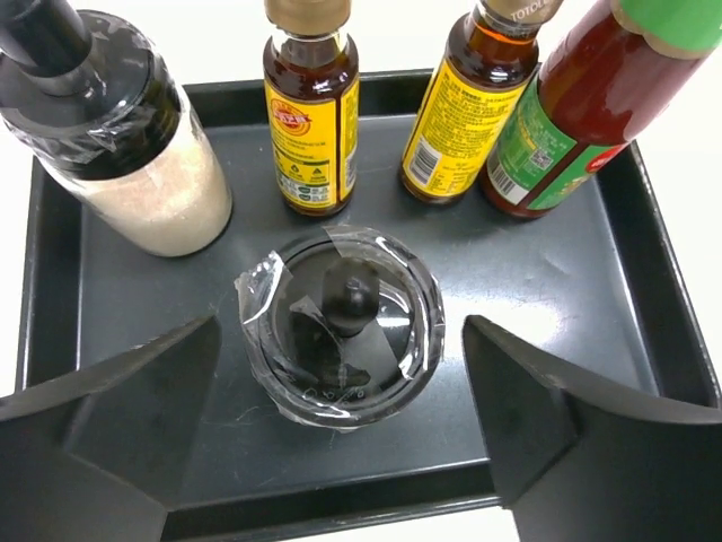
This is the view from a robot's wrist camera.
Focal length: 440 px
How far does the camera sit from the black lid at pixel 344,311? (Unit: inches) Reply in plain English.
Answer:
Around 4.4 inches.
In which direction and by how much should the end effector translate sideways to align with the black plastic tray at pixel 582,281? (Unit: inches) Reply in plain English.
Answer:
Close to 5.5 inches right.
How far laterally do the gripper fingers have to travel to be aligned with the black lid at pixel 344,311? (Unit: inches) Reply in plain English.
Answer:
0.1 inches right to line up with the black lid at pixel 344,311.
Looking at this photo, what's the depth of the black plastic tray? (Unit: inches) Reply in plain English.
Answer:
It's roughly 10.2 inches from the lens.
